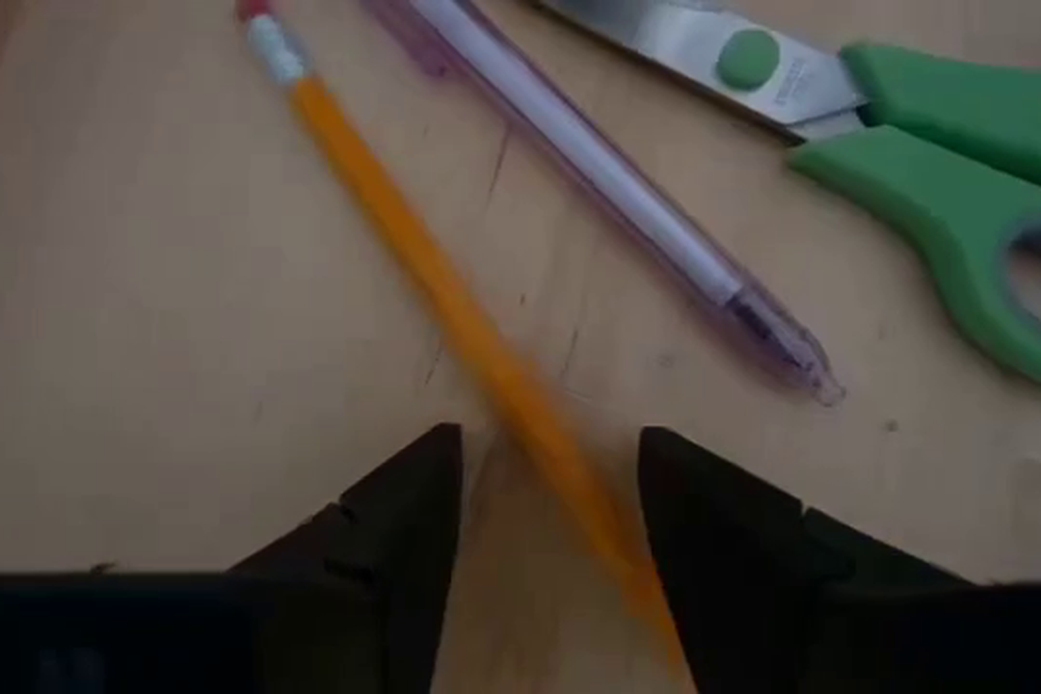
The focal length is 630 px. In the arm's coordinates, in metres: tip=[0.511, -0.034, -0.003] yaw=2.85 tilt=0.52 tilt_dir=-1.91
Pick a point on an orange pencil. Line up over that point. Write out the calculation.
Orange pencil: pixel (461, 322)
Spot straight below the gripper: (556, 462)
Gap right in the image: about -0.017 m
Gap up in the image: about 0.025 m
Image right, in the arm's axes = (cos(yaw), sin(yaw)) = (cos(2.85), sin(2.85)) = (-0.958, 0.287)
Image up, in the arm's axes = (-sin(yaw), cos(yaw)) = (-0.287, -0.958)
Move = gap right * image right + gap up * image up = -0.017 * (-0.958, 0.287) + 0.025 * (-0.287, -0.958) = (0.009, -0.029) m
Target = tip + move = (0.511, -0.034) + (0.009, -0.029) = (0.520, -0.063) m
Length of the move = sqrt(0.009^2 + (-0.029)^2) = 0.030 m
Lined up before moving (within 0.02 m)? 0.030 >= 0.02, so no
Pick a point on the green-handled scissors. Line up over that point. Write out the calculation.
Green-handled scissors: pixel (960, 176)
Spot straight below the gripper: (556, 462)
Gap right in the image: about 0.074 m
Gap up in the image: about 0.052 m
Image right, in the arm's axes = (cos(yaw), sin(yaw)) = (cos(2.85), sin(2.85)) = (-0.958, 0.287)
Image up, in the arm's axes = (-sin(yaw), cos(yaw)) = (-0.287, -0.958)
Move = gap right * image right + gap up * image up = 0.074 * (-0.958, 0.287) + 0.052 * (-0.287, -0.958) = (-0.086, -0.029) m
Target = tip + move = (0.511, -0.034) + (-0.086, -0.029) = (0.425, -0.063) m
Length of the move = sqrt((-0.086)^2 + (-0.029)^2) = 0.091 m
Lined up before moving (within 0.02 m)? 0.091 >= 0.02, so no
